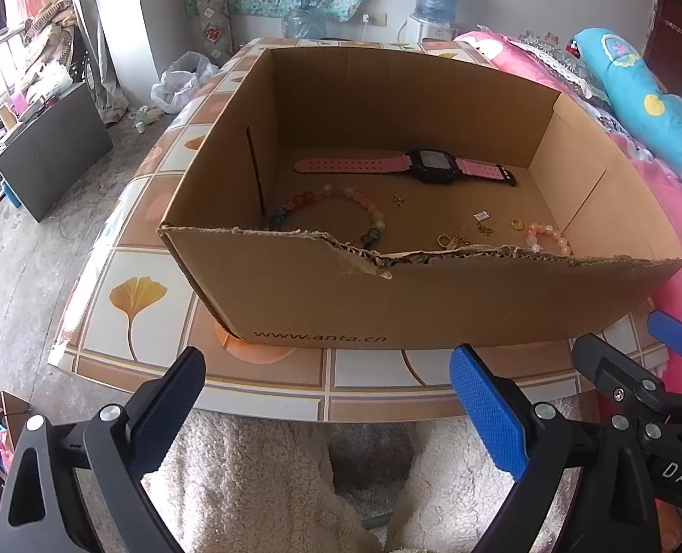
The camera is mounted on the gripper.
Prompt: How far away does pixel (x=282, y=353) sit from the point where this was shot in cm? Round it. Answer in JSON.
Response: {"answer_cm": 19}

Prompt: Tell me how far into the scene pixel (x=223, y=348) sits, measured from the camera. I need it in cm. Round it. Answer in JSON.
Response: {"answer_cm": 19}

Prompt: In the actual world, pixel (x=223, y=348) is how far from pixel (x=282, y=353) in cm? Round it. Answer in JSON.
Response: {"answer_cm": 4}

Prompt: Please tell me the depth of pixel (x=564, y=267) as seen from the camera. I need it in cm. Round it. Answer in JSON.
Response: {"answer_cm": 10}

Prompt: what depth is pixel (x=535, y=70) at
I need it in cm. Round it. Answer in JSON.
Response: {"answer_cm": 44}

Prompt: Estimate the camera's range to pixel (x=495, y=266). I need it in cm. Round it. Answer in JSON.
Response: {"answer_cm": 10}

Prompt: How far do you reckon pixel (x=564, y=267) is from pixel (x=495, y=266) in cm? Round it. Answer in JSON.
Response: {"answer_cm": 4}

